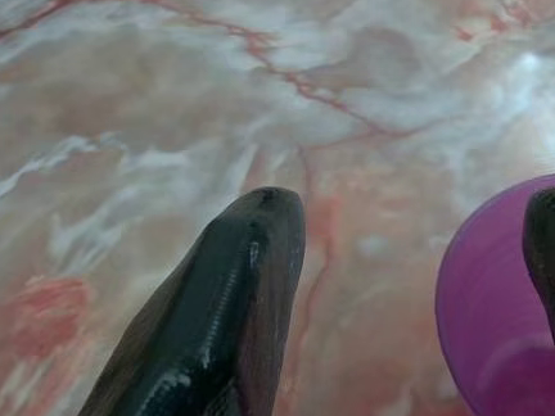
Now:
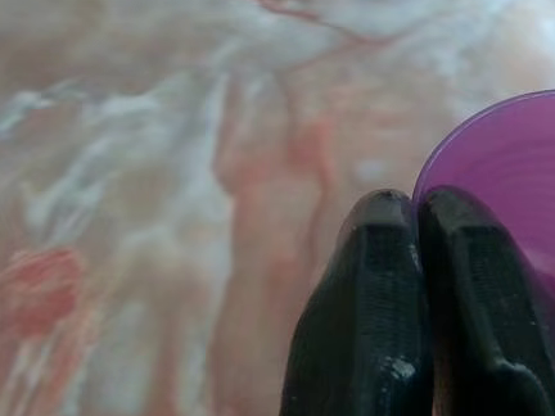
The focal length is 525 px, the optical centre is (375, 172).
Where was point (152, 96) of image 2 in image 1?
[185, 155]
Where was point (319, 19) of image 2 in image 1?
[346, 108]
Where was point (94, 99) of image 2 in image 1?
[134, 151]
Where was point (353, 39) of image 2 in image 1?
[374, 129]
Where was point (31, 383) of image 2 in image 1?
[16, 404]
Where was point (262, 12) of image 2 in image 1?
[297, 96]
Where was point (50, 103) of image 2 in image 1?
[95, 149]
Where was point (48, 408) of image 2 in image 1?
out of view
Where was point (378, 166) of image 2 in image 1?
[379, 243]
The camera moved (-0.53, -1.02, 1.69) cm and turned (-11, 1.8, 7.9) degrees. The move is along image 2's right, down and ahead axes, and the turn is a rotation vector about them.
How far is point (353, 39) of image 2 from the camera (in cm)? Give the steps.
In image 1: (374, 129)
Lens distortion: small
Without the rotation = (374, 129) rotated by (11, -1.8, -7.9) degrees = (344, 27)
Disparity in y = 27 - 39 = -12 px
Pixels from centre = 27 - 172 = -145 px
Depth = (focal length * move down - pixels from centre * move ahead) / disparity = (525 * (-1.02) - (-145) * 1.69) / (-12) = (-535.5 - (-245.05)) / (-12) = -290.45 / (-12) = 24.2 cm
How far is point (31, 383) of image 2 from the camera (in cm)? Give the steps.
In image 1: (16, 404)
Lens distortion: small
Without the rotation = (16, 404) rotated by (11, -1.8, -7.9) degrees = (45, 340)
Disparity in y = 340 - 383 = -43 px
Pixels from centre = 340 - 172 = 168 px
Depth = (focal length * move down - pixels from centre * move ahead) / disparity = (525 * (-1.02) - 168 * 1.69) / (-43) = (-535.5 - 283.92) / (-43) = -819.42 / (-43) = 19.1 cm
